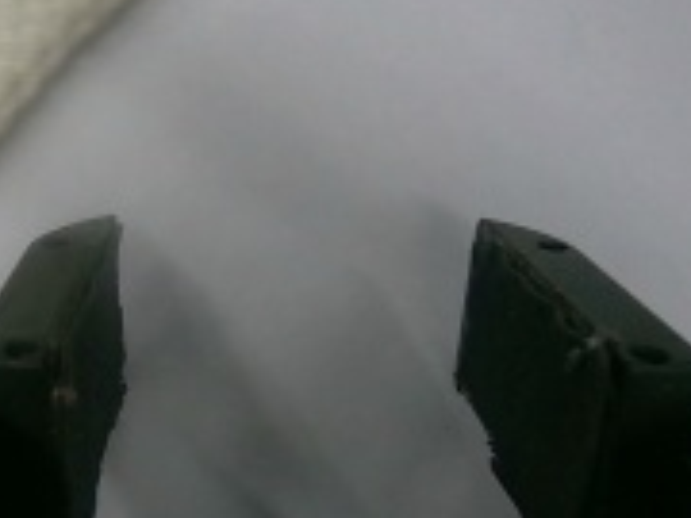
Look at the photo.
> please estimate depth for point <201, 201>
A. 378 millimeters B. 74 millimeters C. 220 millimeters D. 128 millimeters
D
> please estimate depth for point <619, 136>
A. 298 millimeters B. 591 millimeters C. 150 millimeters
C
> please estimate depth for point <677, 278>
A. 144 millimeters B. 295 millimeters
A
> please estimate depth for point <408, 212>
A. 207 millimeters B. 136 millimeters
B
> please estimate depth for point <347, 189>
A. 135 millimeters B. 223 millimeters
A
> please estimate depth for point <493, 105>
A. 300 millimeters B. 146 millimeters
B
